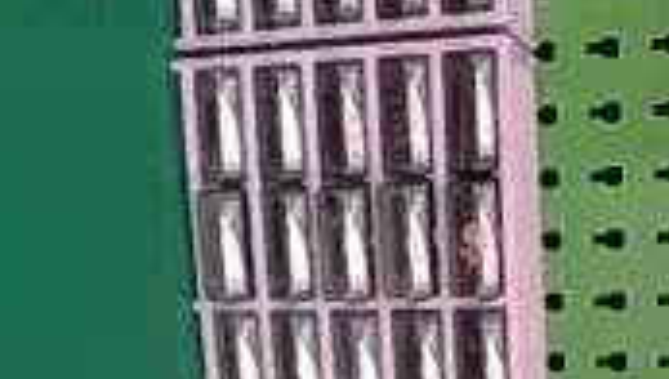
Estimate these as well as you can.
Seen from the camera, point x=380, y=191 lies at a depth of 21 inches.
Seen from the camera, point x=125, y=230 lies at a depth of 21 inches.
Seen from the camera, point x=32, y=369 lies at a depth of 18 inches.
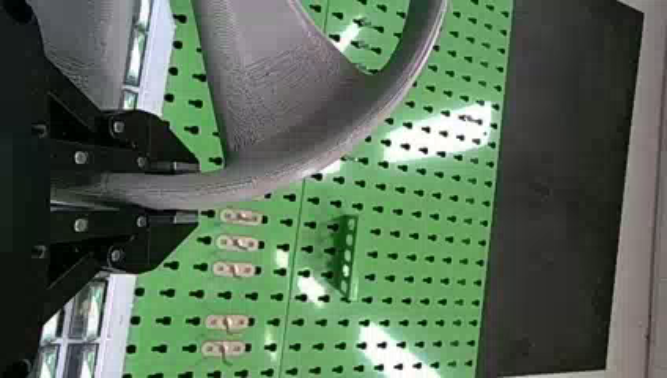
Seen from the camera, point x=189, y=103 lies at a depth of 25 inches.
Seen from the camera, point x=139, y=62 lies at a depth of 18 inches.
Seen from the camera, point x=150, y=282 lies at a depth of 23 inches.
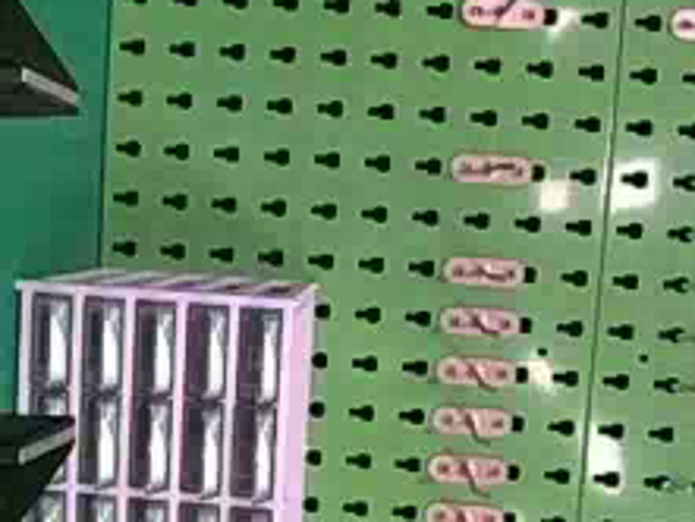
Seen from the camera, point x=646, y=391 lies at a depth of 26 inches.
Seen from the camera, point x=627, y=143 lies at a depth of 25 inches.
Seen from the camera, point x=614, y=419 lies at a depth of 26 inches.
